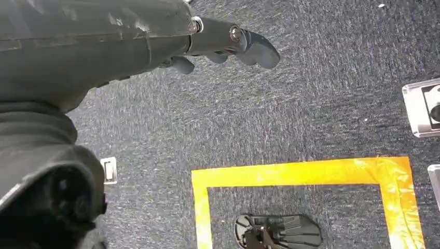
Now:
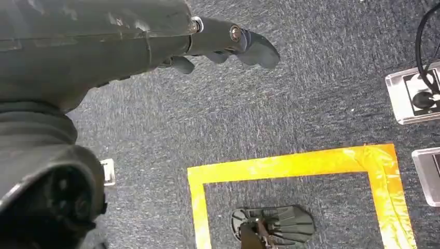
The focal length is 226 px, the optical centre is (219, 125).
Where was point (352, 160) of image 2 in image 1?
[364, 171]
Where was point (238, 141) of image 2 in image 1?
[245, 146]
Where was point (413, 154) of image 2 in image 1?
[429, 168]
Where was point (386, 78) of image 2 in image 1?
[403, 88]
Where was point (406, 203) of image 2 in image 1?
[419, 219]
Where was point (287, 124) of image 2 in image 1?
[297, 131]
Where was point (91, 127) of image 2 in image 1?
[94, 124]
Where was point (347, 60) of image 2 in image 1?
[363, 68]
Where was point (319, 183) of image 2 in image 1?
[328, 194]
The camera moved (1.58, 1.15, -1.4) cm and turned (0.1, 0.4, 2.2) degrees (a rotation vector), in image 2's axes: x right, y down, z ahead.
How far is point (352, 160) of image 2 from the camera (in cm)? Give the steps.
Match in image 1: (364, 171)
Lens distortion: small
Without the rotation = (364, 171) rotated by (-0.1, -0.4, -2.2) degrees = (363, 166)
Disparity in x = 363 - 352 = 11 px
Pixels from centre = 363 - 219 = 144 px
Depth = (focal length * move right - pixels from centre * move ahead) / disparity = (226 * 1.58 - 144 * (-1.4)) / 11 = (357.08 - (-201.6)) / 11 = 558.68 / 11 = 50.8 cm
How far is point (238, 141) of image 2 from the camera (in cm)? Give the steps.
Match in image 1: (245, 146)
Lens distortion: small
Without the rotation = (245, 146) rotated by (-0.1, -0.4, -2.2) degrees = (244, 145)
Disparity in x = 244 - 238 = 6 px, too small to triangulate
Depth: about 66.6 cm
